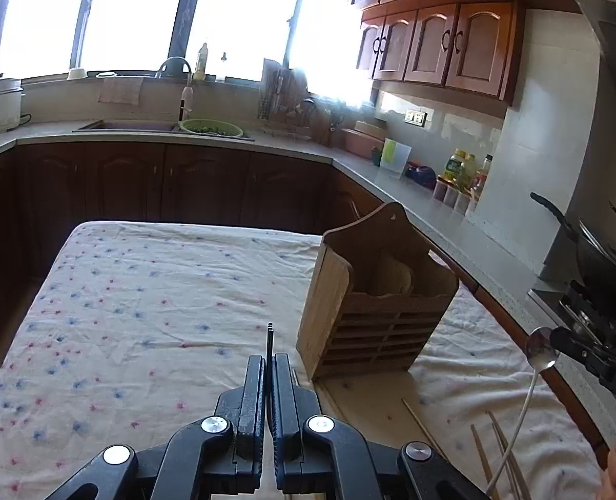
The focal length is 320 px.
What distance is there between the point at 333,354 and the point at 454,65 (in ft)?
4.021

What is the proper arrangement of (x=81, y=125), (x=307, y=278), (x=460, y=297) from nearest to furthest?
(x=307, y=278), (x=460, y=297), (x=81, y=125)

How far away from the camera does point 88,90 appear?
4.188 ft

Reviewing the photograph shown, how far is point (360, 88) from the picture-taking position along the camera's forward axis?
192.6cm

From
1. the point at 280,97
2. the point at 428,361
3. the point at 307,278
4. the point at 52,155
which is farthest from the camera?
the point at 280,97

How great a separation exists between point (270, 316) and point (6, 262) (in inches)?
50.59

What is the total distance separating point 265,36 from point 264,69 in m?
0.386

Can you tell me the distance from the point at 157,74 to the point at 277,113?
0.690 metres

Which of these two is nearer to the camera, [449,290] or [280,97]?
[449,290]

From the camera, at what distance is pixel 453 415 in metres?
0.312

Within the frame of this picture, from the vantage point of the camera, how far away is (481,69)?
88.4 centimetres

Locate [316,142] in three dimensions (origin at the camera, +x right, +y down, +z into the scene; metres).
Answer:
(0.062, -0.611, 1.728)

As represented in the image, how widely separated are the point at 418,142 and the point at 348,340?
160.5 centimetres

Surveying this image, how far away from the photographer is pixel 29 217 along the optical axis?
1.003 meters

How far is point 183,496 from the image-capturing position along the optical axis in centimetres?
4.3

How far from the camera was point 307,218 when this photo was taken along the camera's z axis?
146.8cm

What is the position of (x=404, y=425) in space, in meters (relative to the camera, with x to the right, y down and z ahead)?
(0.107, 0.179, 0.286)

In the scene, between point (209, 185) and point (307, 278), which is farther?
point (209, 185)

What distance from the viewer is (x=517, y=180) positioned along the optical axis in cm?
83.8

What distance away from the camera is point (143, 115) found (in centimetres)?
144.3

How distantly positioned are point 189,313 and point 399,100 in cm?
192.3

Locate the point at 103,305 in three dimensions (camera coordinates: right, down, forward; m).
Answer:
(-0.241, 0.062, 0.316)

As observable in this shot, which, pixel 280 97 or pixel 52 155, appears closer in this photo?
pixel 52 155
